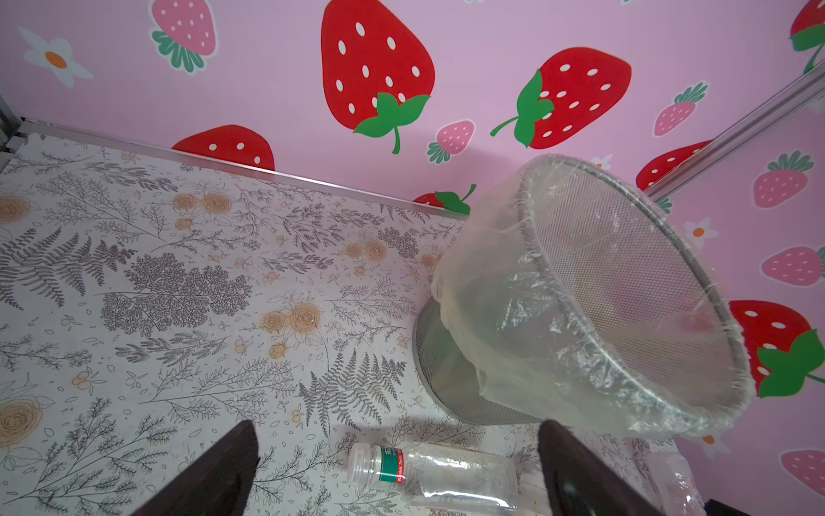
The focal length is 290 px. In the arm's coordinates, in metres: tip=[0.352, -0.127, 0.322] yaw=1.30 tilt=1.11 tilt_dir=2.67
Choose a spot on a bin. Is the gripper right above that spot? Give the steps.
Bin: at (580, 313)
Where the gripper would land: (305, 466)
Offset right in the image ≈ 0.143 m
Offset up in the image ≈ 0.076 m
Image right, in the arm's axes = (cos(yaw), sin(yaw)) = (cos(1.30), sin(1.30)) = (0.267, 0.964)
Image up, in the arm's axes = (-sin(yaw), cos(yaw)) = (-0.964, 0.267)
Move = offset right · image right + offset up · image up = 0.143 · (0.267, 0.964) + 0.076 · (-0.964, 0.267) = (-0.035, 0.158) m
Goal = tip + move = (0.352, -0.127) + (-0.035, 0.158) = (0.317, 0.031) m
Length of the move = √((-0.035)² + 0.158²) = 0.162 m
Lined up (within 0.02 m)? 0.162 ≥ 0.02, so no
